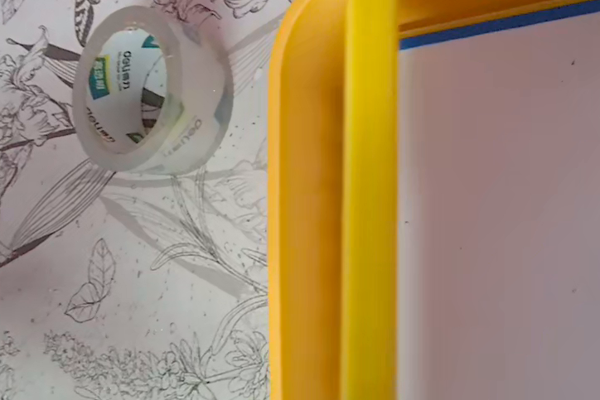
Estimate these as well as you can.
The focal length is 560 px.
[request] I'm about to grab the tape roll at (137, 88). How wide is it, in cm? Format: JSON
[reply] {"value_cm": 11.1}
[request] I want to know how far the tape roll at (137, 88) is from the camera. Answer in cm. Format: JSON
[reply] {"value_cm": 42.2}
